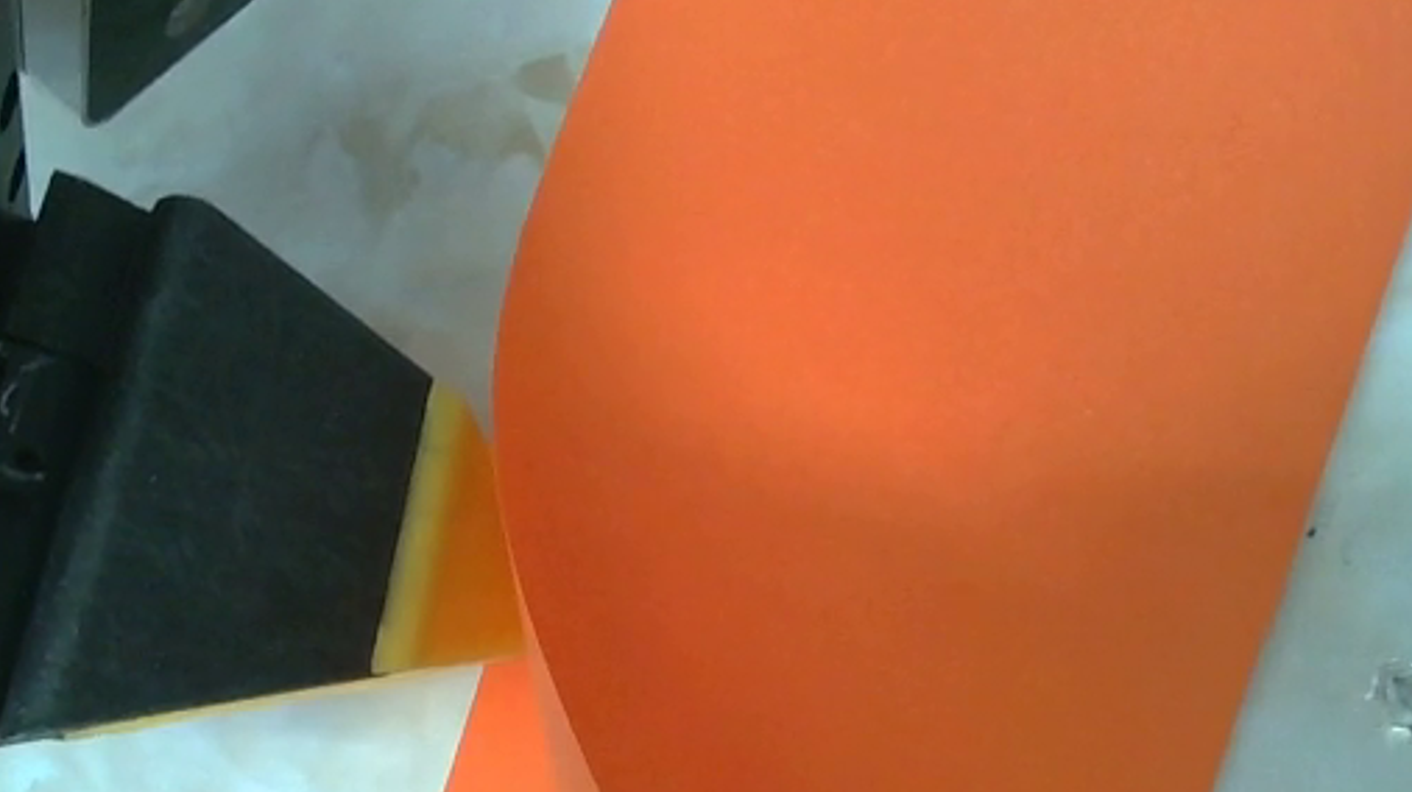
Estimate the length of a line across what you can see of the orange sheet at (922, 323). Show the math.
Real span: about 11.0 cm
Opposite edges: (542, 190), (1324, 465)
Span in pixels = sqrt((1324 - 542)^2 + (465 - 190)^2) = 829 px
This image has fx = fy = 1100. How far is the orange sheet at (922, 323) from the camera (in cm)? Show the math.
Distance from the camera = focal length * real span / span in pixels = 1100 * 11.0 / 829 = 14.6 cm
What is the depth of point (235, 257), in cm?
11.2
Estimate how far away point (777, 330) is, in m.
0.15
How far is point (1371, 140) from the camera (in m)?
0.12
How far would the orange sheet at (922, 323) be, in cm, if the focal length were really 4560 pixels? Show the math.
Distance from the camera = focal length * real span / span in pixels = 4560 * 11.0 / 829 = 60.5 cm
